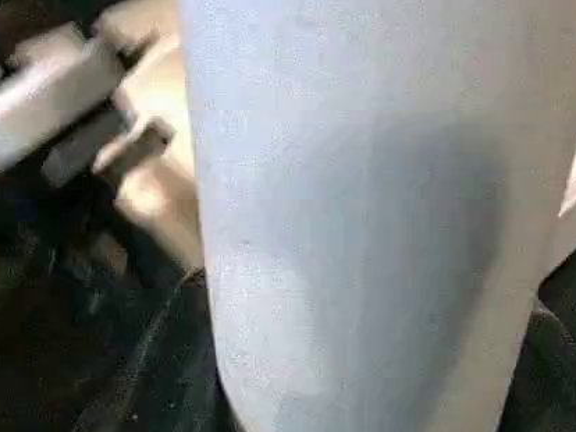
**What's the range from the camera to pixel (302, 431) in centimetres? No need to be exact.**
7 centimeters

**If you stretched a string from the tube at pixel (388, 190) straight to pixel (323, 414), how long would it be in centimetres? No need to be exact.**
3 centimeters

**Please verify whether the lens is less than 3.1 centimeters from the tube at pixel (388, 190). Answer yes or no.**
no

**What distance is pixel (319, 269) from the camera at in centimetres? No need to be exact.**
6 centimeters

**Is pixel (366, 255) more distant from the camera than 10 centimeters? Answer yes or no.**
no

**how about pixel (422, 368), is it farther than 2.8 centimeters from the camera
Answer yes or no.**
yes

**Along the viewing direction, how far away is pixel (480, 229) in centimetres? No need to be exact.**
6 centimeters

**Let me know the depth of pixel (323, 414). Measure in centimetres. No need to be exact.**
6 centimeters

